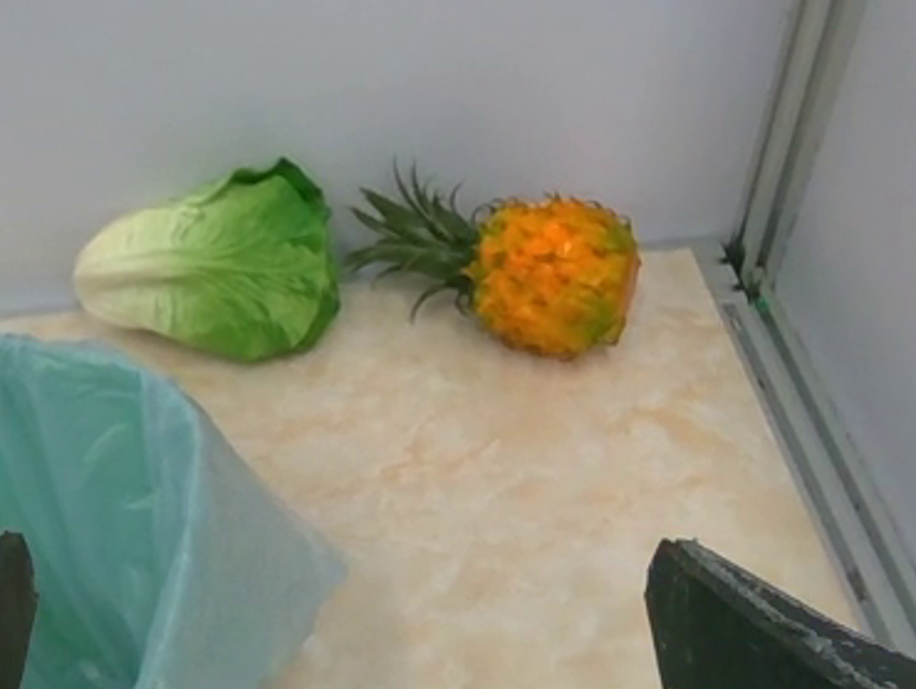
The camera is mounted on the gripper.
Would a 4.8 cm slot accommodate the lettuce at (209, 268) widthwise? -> nope
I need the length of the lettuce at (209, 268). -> ~17.3 cm
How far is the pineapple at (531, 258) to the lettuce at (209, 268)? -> ~20.5 cm
